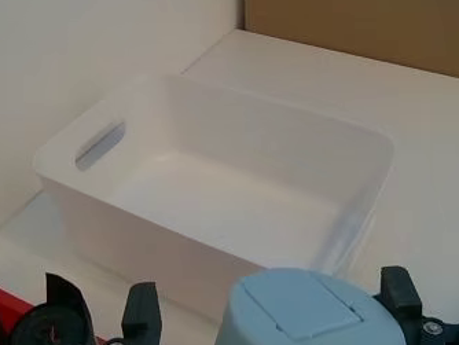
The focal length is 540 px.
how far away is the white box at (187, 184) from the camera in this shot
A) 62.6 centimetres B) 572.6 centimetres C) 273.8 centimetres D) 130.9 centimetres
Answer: A
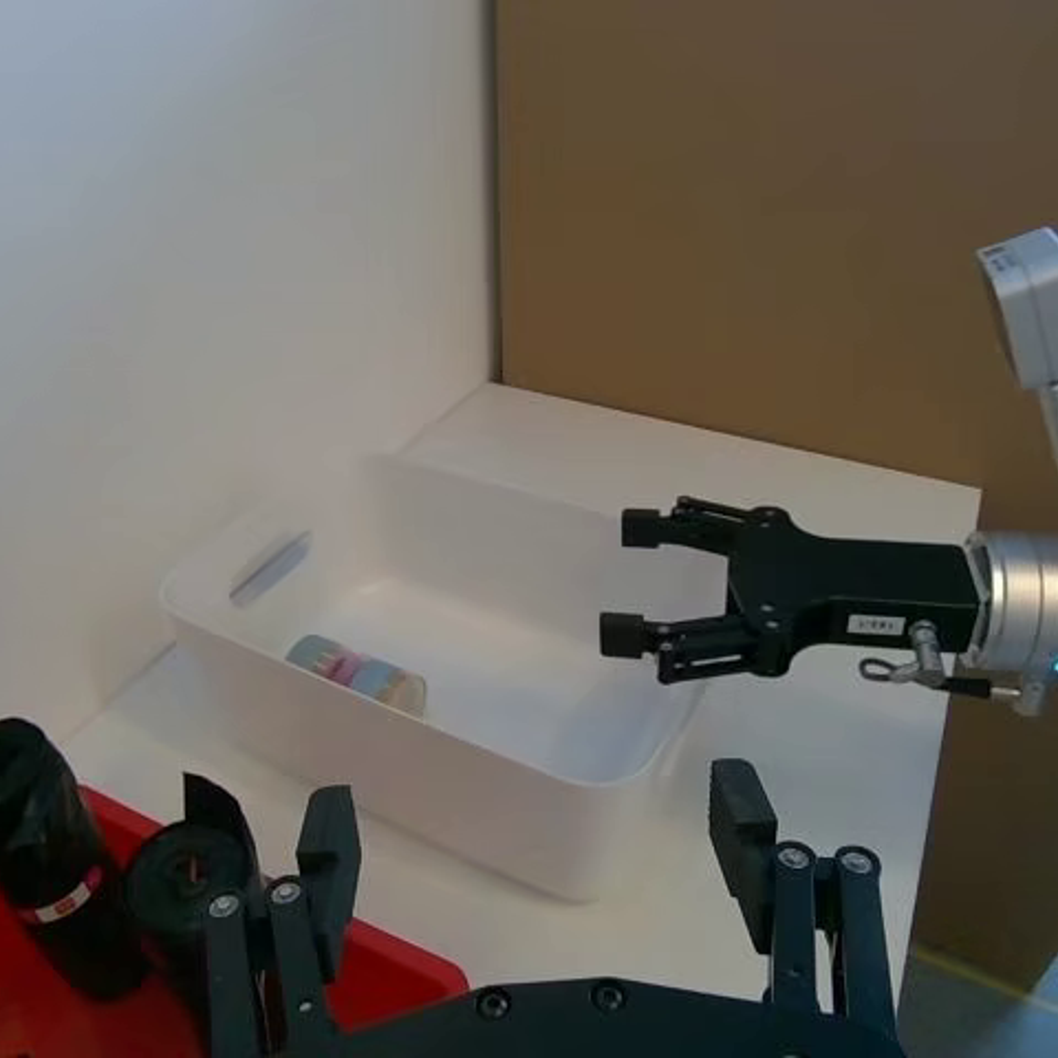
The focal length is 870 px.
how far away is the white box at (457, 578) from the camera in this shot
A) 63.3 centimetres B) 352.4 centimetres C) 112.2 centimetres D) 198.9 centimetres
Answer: A
